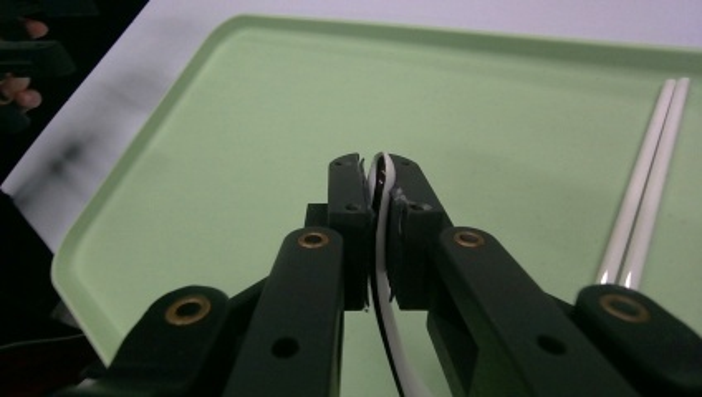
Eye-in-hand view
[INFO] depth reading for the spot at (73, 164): 0.364 m
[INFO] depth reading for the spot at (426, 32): 0.215 m
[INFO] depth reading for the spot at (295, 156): 0.230 m
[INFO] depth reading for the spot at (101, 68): 0.437 m
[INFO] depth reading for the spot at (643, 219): 0.135 m
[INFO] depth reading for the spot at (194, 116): 0.301 m
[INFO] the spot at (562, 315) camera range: 0.054 m
